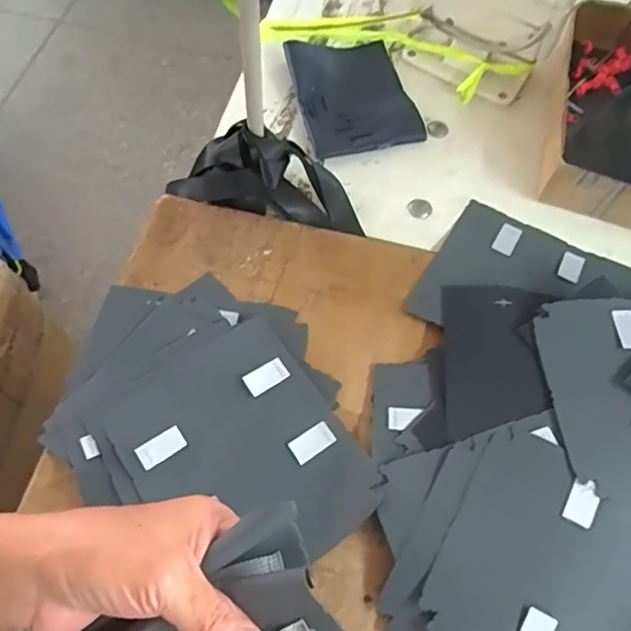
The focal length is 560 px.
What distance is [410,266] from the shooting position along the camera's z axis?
1.848 ft

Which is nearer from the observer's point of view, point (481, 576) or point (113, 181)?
point (481, 576)

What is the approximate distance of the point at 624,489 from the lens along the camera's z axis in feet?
1.434

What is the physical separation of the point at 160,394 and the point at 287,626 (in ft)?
0.930

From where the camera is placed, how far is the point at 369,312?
0.538 meters

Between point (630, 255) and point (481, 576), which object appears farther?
point (630, 255)

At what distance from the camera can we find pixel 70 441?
472 mm

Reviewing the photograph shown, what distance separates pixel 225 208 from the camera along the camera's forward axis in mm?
593

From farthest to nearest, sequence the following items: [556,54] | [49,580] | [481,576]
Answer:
[556,54] → [481,576] → [49,580]

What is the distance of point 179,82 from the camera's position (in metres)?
1.837

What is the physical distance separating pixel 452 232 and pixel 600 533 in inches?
12.23

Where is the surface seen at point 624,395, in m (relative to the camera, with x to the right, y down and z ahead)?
(0.256, 0.066, 0.467)

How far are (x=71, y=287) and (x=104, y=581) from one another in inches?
54.23

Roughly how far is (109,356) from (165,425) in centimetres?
9.5

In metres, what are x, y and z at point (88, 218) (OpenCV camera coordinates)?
(-0.659, -0.282, 1.634)

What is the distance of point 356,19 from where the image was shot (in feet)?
2.357

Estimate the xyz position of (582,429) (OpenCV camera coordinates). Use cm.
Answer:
(21.6, 9.3, 45.6)

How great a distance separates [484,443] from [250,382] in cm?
20.1

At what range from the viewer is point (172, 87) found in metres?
1.820

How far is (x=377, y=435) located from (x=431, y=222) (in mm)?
244

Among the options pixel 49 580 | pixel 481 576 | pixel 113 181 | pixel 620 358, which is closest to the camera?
pixel 49 580

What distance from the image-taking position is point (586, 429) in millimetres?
456
